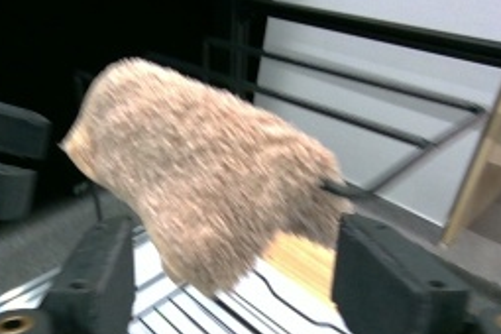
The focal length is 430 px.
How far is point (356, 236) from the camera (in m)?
0.093
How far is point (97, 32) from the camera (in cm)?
126.1
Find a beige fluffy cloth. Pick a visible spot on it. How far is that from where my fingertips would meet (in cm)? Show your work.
Where the fingertips would meet: at (231, 242), depth: about 11.2 cm
Beige fluffy cloth: at (215, 169), depth: about 15.6 cm
Ahead = object depth - fingertip depth = 15.6 - 11.2 = 4.4 cm
Right of the fingertips: about -0.2 cm
Down from the fingertips: about -2.4 cm
Distance = sqrt(ahead^2 + right^2 + down^2) = sqrt(4.4^2 + (-0.2)^2 + (-2.4)^2) = 5.0 cm
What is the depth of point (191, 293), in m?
0.461
